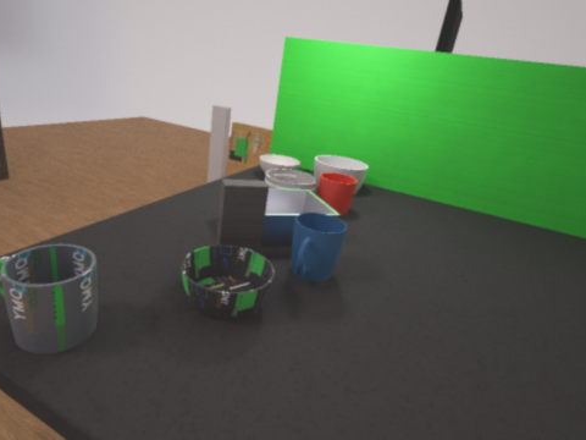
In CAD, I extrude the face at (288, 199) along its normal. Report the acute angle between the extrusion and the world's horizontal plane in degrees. 0
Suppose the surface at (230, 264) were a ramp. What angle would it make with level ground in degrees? 75
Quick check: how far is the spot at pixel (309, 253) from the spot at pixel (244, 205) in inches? 4.6
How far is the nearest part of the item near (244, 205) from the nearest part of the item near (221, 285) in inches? 1.2
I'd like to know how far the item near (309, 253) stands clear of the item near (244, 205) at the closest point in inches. 1.8
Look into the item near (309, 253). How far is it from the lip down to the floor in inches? 3.2
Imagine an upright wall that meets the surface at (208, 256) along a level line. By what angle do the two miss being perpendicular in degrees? 81
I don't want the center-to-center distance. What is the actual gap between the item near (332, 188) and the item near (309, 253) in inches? 9.1
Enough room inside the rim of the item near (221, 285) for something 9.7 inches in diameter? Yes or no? No.
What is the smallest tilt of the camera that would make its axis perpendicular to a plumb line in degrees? 22
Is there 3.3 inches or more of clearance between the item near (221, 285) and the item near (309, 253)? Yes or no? No.
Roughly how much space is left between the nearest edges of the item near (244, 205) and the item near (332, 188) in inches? 11.0
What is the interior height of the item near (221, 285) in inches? 1.7
